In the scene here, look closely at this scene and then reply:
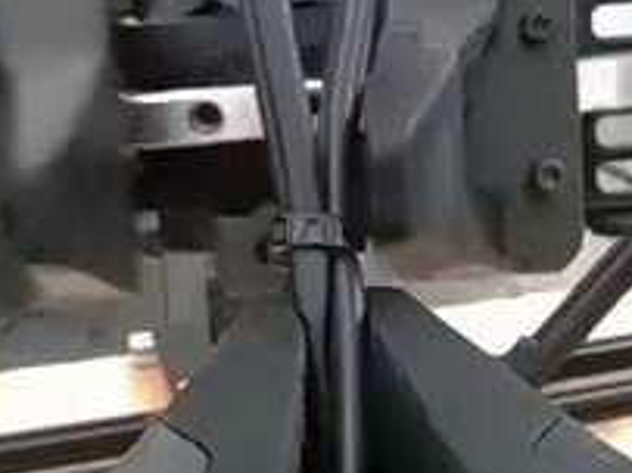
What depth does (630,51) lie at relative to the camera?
182mm

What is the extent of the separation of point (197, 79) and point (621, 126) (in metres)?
0.076

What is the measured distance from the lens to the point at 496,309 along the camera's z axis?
0.834 metres

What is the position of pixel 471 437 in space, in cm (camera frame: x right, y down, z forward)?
(1.1, 1.4, 7.4)

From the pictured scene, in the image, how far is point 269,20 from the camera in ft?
0.321

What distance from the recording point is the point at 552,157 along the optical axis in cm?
16.6

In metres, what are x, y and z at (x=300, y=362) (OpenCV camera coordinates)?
(-0.002, 0.011, 0.088)

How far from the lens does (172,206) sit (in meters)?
0.185

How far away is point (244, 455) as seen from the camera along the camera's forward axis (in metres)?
0.070

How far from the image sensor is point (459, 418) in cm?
7.7

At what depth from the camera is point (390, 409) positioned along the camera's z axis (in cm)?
8.5

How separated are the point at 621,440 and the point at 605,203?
21.41 inches

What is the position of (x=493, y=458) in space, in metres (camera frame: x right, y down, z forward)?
(0.012, 0.015, 0.071)

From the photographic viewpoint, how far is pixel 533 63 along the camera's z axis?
0.541 ft
